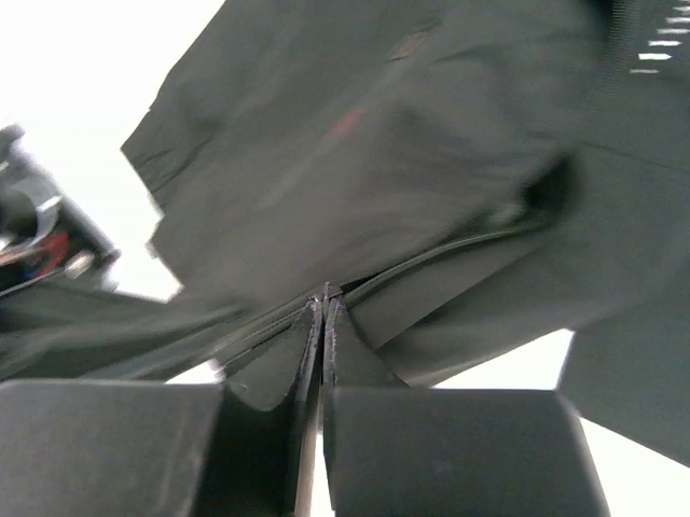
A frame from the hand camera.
estimated depth of point 651,56 (cm) = 28.5
point 651,56–point 380,138 distance (cm) = 19.3
farther of point 631,417 and point 106,217 = point 106,217
point 380,138 range from camera (cm) = 33.2
depth to point 584,254 (cm) = 31.4
distance between point 313,108 and point 584,254 (cm) = 25.1
point 313,108 observed depth (cm) = 37.0
est. distance point 106,217 to point 631,417 (cm) = 50.2
